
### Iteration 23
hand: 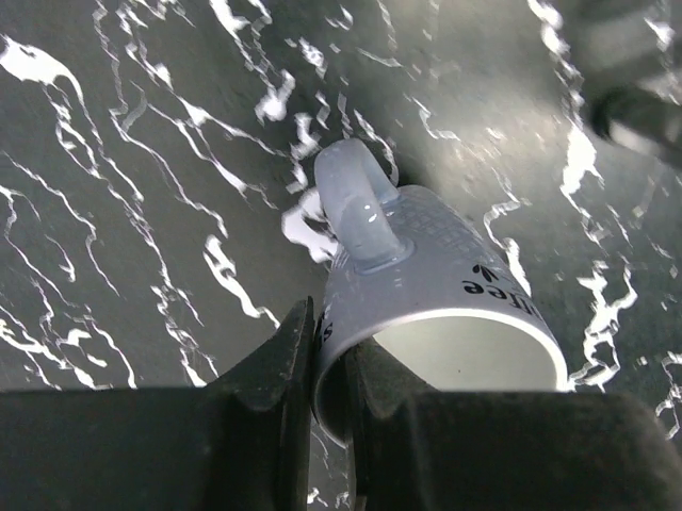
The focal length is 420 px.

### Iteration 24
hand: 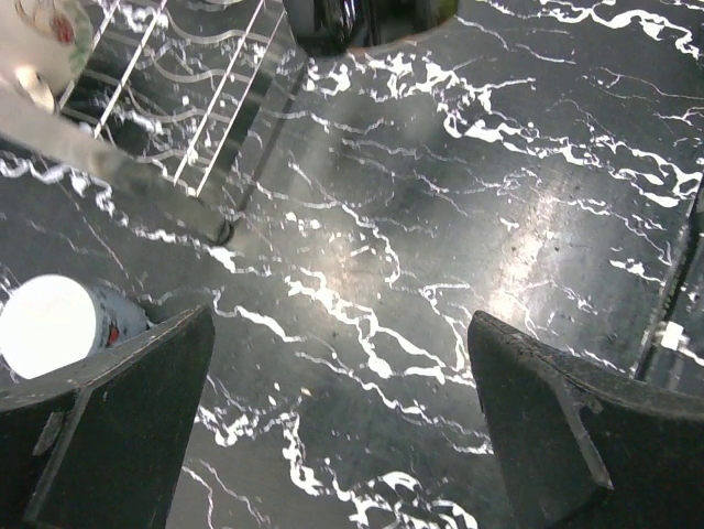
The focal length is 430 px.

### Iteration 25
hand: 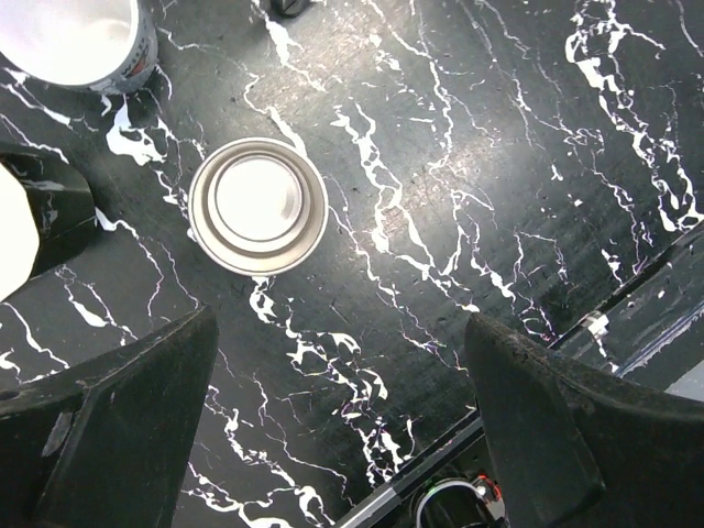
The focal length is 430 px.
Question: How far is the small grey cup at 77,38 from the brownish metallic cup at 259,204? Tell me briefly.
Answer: roughly 0.146 metres

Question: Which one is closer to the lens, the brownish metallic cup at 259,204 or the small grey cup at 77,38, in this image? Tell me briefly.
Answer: Going with the small grey cup.

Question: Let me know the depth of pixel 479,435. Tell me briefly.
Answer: I'd estimate 0.406 metres.

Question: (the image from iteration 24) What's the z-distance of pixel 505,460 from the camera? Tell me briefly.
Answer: Around 0.117 metres.

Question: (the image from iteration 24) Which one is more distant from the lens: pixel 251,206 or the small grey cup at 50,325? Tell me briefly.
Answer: I think pixel 251,206.

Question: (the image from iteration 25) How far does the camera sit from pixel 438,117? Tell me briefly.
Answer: 0.331 metres from the camera.

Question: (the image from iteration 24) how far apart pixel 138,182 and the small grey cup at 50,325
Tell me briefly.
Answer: Roughly 0.121 metres.

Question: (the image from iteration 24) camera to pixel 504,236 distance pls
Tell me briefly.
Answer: Around 0.360 metres.

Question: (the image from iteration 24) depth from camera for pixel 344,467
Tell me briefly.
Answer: I'd estimate 0.340 metres.

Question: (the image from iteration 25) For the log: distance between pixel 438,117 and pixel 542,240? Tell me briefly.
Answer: Roughly 0.142 metres.

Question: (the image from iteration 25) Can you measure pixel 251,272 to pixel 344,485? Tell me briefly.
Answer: Somewhere around 0.247 metres.

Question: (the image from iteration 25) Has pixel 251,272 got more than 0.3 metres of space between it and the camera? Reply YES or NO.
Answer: NO

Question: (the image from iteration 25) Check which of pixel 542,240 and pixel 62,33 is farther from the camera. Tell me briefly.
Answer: Looks like pixel 542,240.

